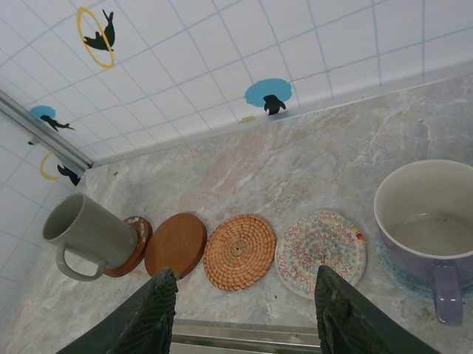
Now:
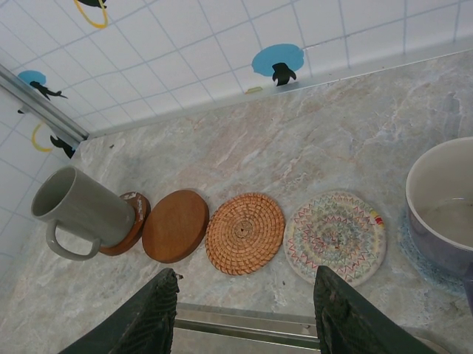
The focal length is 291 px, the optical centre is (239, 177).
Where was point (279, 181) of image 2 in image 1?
[271, 202]
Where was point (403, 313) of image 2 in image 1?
hidden
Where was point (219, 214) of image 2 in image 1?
[216, 235]
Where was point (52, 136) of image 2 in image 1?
[59, 165]
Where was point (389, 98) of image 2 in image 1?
[368, 125]
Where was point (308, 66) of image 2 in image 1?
[296, 97]
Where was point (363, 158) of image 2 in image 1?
[345, 180]
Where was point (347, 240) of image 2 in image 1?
[332, 255]
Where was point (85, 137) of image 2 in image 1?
[90, 165]
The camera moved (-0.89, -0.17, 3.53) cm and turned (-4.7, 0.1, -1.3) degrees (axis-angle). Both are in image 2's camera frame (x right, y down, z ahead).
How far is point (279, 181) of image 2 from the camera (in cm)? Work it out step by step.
Same point in image 1: (271, 202)
Lens distortion: small
Without the rotation = (271, 202) rotated by (4.7, -0.1, 1.3) degrees = (270, 179)
Parallax in x = 270 - 279 = -9 px, too small to triangulate
Estimated depth ≈ 38.1 cm
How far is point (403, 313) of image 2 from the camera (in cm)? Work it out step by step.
Same point in image 1: hidden, so can't triangulate
Estimated depth ≈ 24.5 cm
